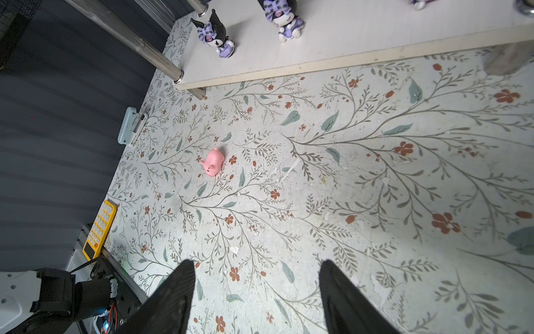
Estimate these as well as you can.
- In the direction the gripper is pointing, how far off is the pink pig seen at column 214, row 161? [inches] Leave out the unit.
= 9.2
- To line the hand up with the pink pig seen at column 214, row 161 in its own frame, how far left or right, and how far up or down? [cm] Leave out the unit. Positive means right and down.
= -7.3, 5.9
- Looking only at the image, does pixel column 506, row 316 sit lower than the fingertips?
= yes
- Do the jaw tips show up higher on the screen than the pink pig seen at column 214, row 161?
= no
